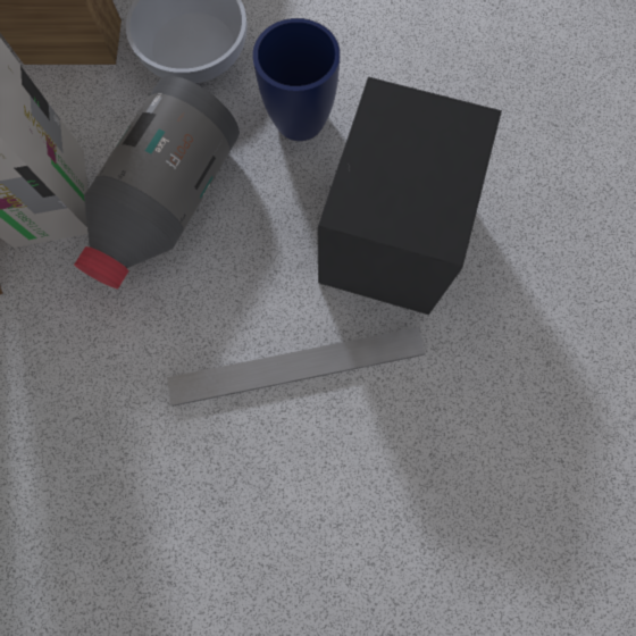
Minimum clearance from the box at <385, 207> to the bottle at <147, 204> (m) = 0.082 m
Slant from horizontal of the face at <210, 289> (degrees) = 0°
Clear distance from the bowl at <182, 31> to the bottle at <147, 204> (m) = 0.022 m
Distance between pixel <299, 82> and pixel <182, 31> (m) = 0.109 m
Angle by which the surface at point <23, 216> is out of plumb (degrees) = 0°
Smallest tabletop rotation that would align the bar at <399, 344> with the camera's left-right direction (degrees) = 12°
